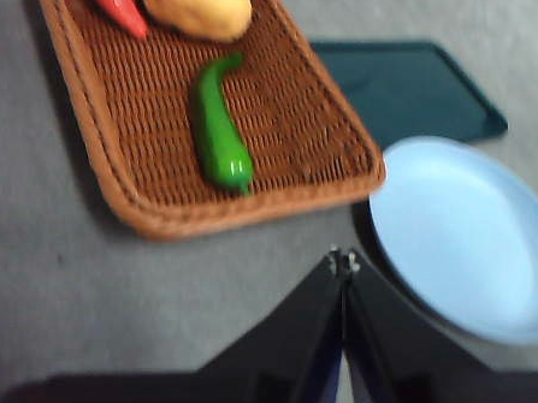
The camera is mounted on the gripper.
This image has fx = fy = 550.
The TCP must translate sideways to align with the pepper at (223, 153), by 8.3cm left.
From the fingertips, the distance to the brown wicker basket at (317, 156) comes to 29.9cm.
